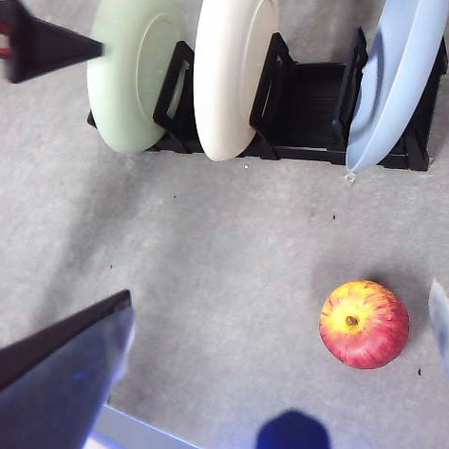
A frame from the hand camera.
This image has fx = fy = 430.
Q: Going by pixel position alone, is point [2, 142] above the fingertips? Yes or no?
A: Yes.
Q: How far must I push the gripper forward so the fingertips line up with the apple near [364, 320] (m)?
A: 0.171 m forward.
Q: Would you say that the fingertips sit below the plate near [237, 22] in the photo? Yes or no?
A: Yes.
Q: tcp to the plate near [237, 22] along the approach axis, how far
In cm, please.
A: Still 27.9 cm.
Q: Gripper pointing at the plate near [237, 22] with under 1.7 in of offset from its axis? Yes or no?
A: No
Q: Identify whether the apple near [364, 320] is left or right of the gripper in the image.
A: Looks like right.
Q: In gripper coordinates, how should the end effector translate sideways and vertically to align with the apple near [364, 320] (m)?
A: It's 0.062 m right and 0.124 m down.
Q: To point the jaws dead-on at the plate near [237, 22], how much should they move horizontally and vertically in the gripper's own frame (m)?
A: Go 0.040 m left and 0.097 m up.
